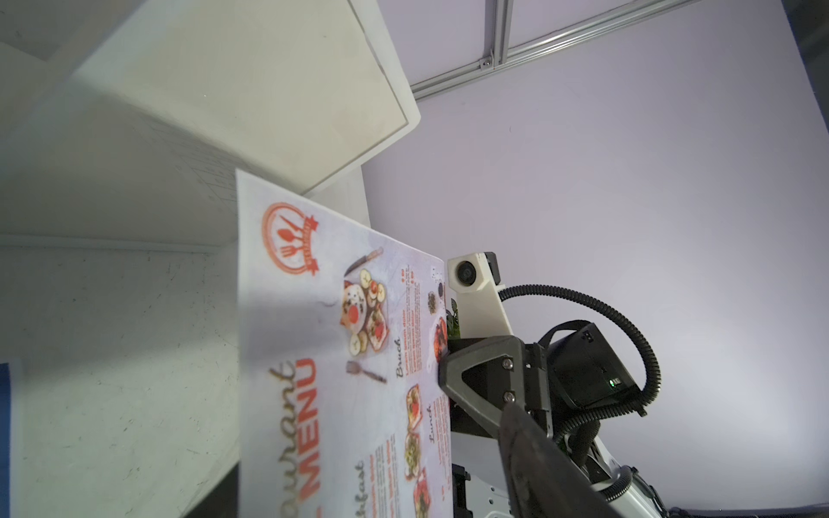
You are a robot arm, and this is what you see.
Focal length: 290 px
How far is the card at (341, 358) from where the picture was taken? Use cm. A rough figure will do. Reply in plain English. Looks like 9 cm.
Is the arm lined up on the card at (341, 358), give or take 1.7 cm? no
